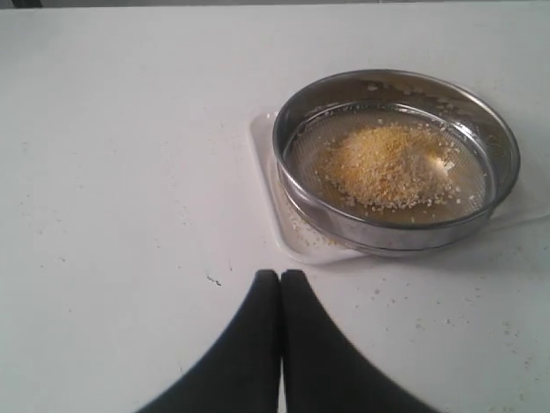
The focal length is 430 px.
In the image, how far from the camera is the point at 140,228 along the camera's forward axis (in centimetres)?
38.1

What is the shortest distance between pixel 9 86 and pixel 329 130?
376 millimetres

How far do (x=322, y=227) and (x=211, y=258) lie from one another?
95 millimetres

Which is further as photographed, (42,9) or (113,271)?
(42,9)

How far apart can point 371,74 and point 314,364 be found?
0.41m

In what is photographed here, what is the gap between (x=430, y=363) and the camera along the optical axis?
312 millimetres

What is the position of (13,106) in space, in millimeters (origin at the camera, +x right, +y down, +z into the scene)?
(-290, -111, 483)

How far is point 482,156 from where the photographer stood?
1.335 feet

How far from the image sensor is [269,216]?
1.256ft

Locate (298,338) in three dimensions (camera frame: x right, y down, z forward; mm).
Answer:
(4, 25, 84)

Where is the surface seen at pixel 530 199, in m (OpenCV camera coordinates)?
(0.230, -0.007, 0.398)

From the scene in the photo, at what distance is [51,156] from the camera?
43.4cm

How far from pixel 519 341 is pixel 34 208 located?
409 mm

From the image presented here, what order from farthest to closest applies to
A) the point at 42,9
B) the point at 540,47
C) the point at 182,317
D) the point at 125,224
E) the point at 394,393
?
the point at 42,9, the point at 540,47, the point at 125,224, the point at 182,317, the point at 394,393

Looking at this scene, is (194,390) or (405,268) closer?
(194,390)

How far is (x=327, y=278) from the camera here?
0.35m

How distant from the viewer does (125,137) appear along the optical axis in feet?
1.48

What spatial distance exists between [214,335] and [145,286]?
7.0 cm

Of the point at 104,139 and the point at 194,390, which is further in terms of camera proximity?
the point at 104,139

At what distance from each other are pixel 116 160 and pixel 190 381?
15.60 inches

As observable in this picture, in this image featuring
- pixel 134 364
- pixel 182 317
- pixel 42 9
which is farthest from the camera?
pixel 42 9

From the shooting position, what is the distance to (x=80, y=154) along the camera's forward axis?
0.44m

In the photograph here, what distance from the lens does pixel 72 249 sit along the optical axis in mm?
368
